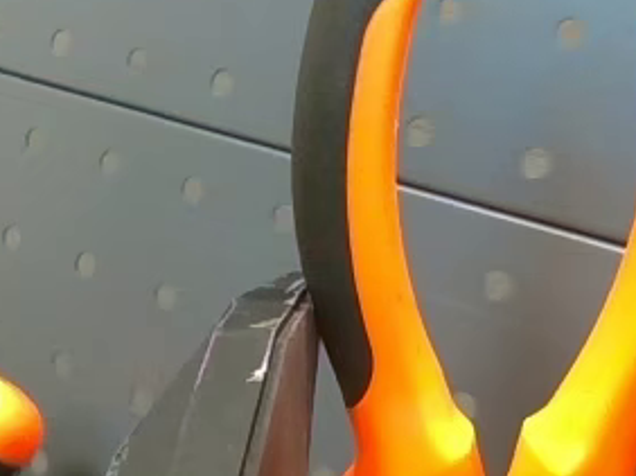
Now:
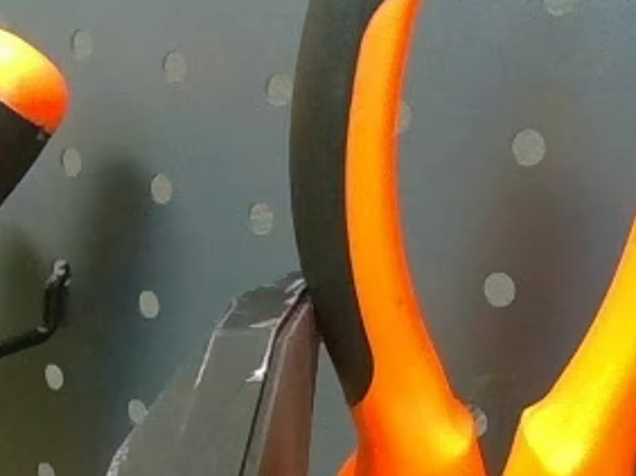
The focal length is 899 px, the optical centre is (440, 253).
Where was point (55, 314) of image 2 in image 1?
out of view
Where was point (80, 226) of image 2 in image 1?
out of view
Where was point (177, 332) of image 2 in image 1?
out of view
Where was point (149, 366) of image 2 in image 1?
out of view
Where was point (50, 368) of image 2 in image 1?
out of view
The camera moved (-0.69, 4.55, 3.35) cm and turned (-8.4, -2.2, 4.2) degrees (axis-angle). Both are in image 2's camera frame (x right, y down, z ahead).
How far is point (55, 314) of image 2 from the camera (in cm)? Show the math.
In image 1: out of view, so can't triangulate
Estimated depth ≈ 20.2 cm
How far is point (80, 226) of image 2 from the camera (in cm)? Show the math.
In image 1: out of view, so can't triangulate
Estimated depth ≈ 19.6 cm
